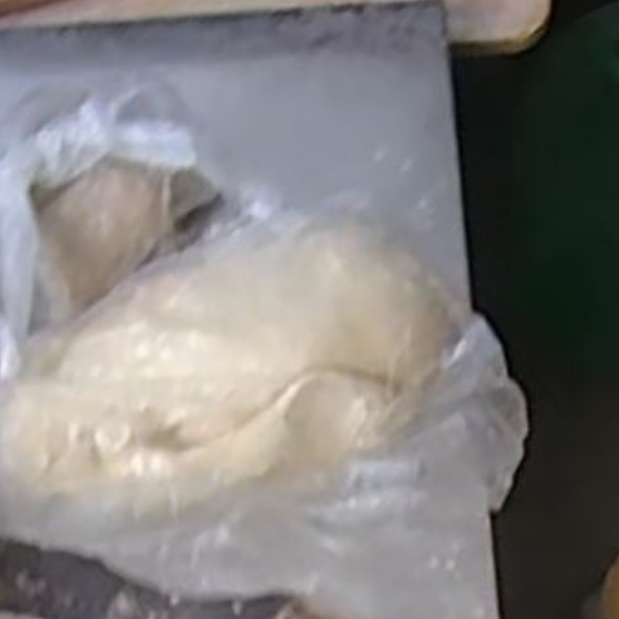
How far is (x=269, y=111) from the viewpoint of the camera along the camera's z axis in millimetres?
701

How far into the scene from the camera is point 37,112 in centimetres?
67.0

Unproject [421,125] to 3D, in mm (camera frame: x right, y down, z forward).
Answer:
(60, -98, 706)

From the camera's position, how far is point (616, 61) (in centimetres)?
102.6

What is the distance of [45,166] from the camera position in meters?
0.646

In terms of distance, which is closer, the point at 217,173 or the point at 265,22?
the point at 217,173

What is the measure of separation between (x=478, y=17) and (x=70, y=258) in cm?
28.6

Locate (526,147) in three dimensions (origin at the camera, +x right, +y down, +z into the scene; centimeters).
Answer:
(16.5, -12.3, 99.4)

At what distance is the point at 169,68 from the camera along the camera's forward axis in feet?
2.360

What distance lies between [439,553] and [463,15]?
1.082 feet

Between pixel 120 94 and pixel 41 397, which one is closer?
pixel 41 397

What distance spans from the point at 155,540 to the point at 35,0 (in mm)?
387

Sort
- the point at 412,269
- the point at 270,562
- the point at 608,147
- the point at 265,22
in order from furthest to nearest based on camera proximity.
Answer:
the point at 608,147
the point at 265,22
the point at 412,269
the point at 270,562

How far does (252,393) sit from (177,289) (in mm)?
65

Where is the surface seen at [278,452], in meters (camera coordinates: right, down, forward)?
(-0.014, 0.063, 0.573)

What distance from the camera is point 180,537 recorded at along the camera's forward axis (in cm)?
53.0

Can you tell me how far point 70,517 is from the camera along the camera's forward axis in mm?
556

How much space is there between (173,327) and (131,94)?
123 millimetres

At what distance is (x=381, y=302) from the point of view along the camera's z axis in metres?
0.585

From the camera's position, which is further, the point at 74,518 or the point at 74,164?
the point at 74,164

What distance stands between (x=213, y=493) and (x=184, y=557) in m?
0.046

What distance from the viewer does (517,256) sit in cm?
97.9

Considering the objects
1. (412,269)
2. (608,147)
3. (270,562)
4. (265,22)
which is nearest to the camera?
(270,562)
